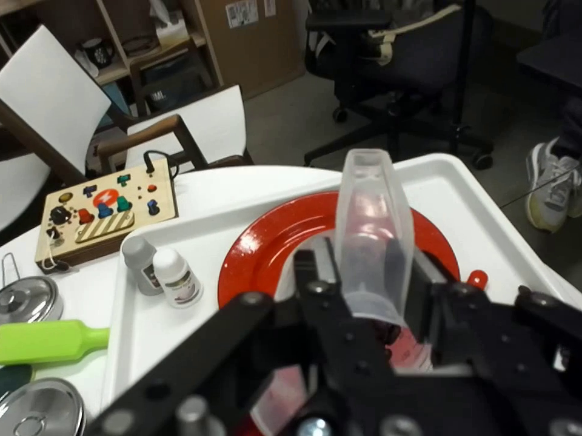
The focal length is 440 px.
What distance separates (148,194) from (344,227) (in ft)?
1.770

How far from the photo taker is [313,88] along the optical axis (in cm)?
241.6

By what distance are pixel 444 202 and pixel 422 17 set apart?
3.508 ft

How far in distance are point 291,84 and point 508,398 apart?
255.0 cm

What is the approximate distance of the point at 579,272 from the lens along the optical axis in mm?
1356

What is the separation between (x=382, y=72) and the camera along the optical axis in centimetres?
139.7

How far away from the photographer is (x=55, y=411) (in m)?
0.426

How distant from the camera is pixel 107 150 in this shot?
116.2 centimetres

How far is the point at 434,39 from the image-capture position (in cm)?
139.6

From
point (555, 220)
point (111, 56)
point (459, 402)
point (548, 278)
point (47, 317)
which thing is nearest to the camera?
point (459, 402)

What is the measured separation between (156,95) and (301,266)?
220.6cm

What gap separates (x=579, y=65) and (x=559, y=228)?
1.044 metres

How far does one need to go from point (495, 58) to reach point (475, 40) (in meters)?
1.031

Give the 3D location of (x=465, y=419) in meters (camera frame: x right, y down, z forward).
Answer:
(0.033, 0.038, 0.085)

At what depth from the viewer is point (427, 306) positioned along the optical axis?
128mm

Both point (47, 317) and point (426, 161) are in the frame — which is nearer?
point (47, 317)

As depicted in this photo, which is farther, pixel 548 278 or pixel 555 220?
pixel 555 220

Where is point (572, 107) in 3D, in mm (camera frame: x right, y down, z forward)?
(704, -277, 1137)

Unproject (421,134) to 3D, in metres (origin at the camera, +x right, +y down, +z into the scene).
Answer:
(0.503, -0.322, 1.735)

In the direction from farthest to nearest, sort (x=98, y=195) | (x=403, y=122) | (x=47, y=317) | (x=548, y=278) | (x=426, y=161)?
(x=403, y=122) > (x=98, y=195) > (x=426, y=161) > (x=47, y=317) > (x=548, y=278)

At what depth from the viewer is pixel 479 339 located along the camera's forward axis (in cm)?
9.8

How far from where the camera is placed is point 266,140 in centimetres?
214.7

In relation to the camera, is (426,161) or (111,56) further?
(111,56)
